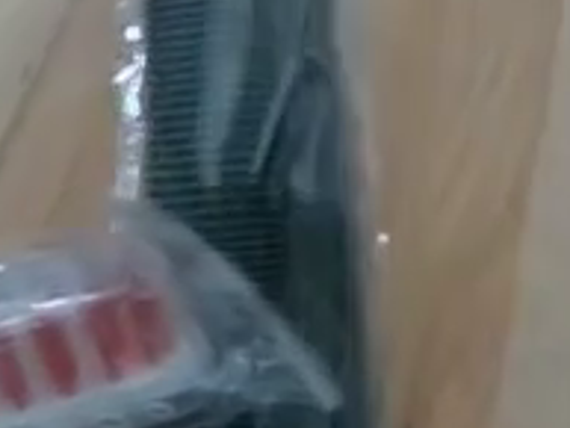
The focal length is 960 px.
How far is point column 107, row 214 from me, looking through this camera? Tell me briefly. Seen from the camera, point column 107, row 214 lies at a depth of 111 millimetres.
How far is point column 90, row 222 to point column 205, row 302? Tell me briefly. As the crow flies, point column 90, row 222 to point column 205, row 302 is 17 millimetres.
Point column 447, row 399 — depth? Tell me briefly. Looking through the camera, point column 447, row 399 is about 103 millimetres away.
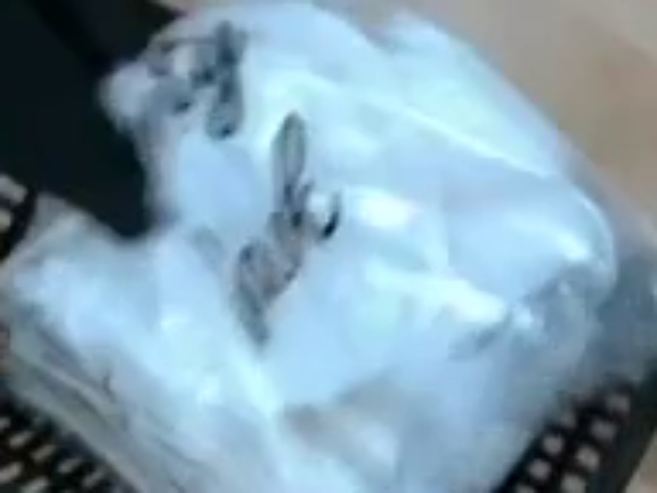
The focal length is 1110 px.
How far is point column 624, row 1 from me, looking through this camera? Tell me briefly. Seen from the camera, point column 624, row 1 lies at a depth of 296 millimetres.
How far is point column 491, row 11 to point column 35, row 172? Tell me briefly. As the crow flies, point column 491, row 11 to point column 35, row 172 is 159 millimetres.
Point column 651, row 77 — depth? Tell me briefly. Looking through the camera, point column 651, row 77 is about 293 millimetres away.
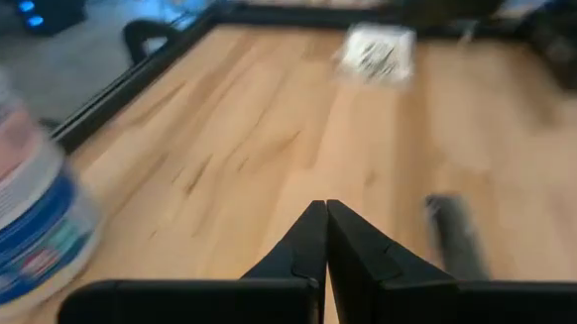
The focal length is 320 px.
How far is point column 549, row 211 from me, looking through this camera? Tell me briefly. Seen from the camera, point column 549, row 211 lies at a depth of 244 millimetres.
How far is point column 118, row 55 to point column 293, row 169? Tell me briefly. As the crow flies, point column 118, row 55 to point column 293, row 169 is 2701 millimetres.
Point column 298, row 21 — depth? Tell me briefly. Looking through the camera, point column 298, row 21 is about 538 millimetres away.
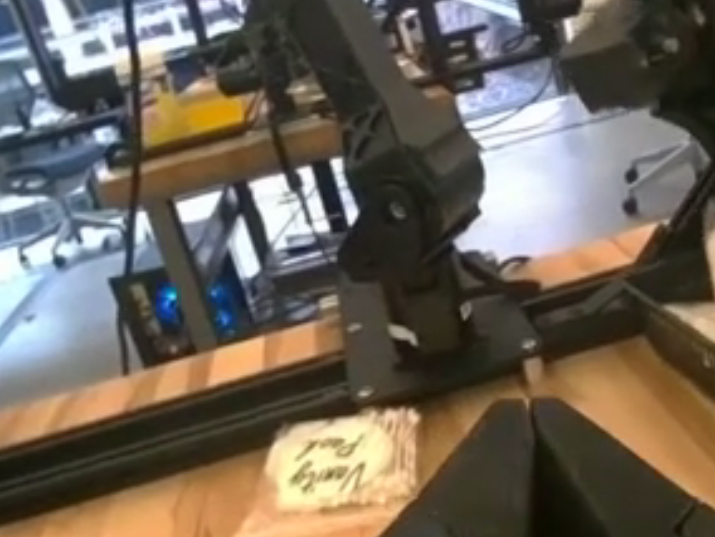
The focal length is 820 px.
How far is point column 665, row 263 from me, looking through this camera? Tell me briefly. Seen from the camera, point column 665, row 263 lies at a depth of 509 millimetres.
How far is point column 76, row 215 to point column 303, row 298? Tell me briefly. As the crow flies, point column 76, row 215 to point column 303, row 298 is 2149 millimetres.
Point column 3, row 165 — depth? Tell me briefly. Looking through the camera, point column 3, row 165 is about 4101 millimetres away.
